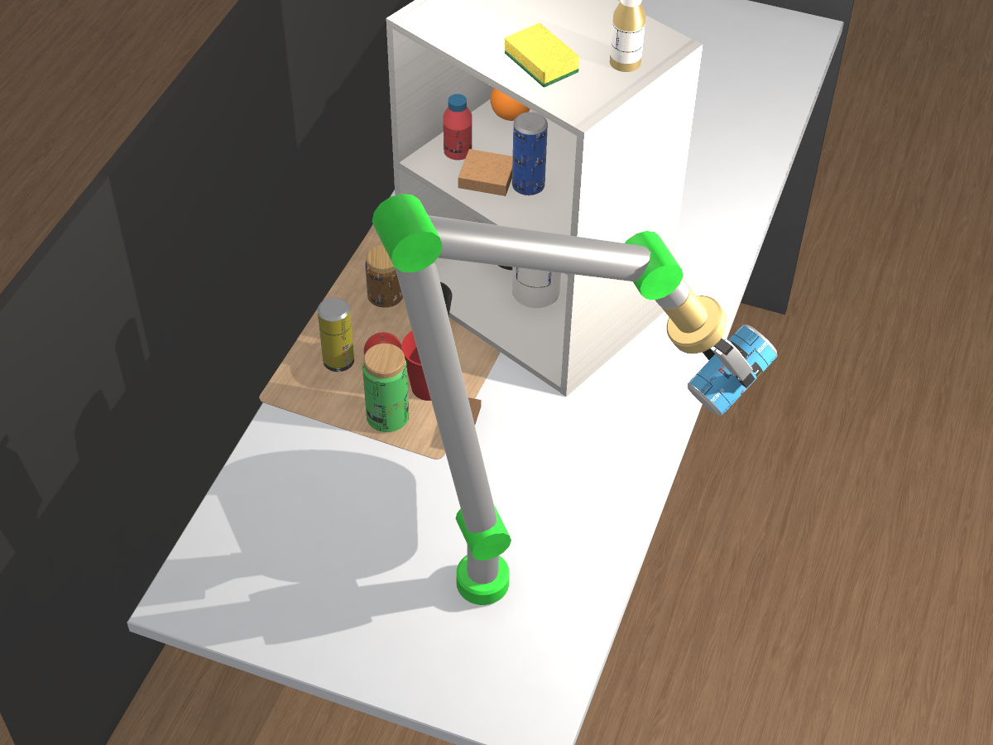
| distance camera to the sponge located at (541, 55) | 7 feet |
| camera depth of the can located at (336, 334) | 8 feet |
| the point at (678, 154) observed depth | 8 feet |
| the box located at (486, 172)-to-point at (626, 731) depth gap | 2 feet |
